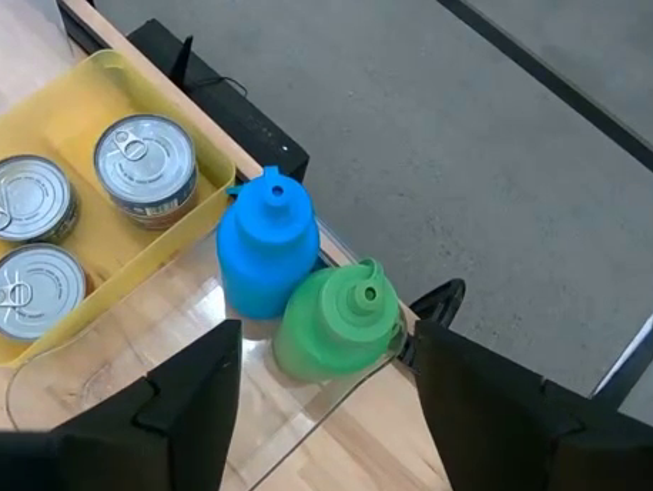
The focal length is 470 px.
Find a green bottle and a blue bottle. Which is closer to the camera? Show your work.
Green bottle: at (334, 326), depth ≈ 26.7 cm
Blue bottle: at (267, 256), depth ≈ 30.2 cm
Comparison: 26.7 < 30.2
Closer: green bottle
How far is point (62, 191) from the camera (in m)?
0.43
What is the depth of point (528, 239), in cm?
145.6
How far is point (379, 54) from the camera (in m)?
1.63
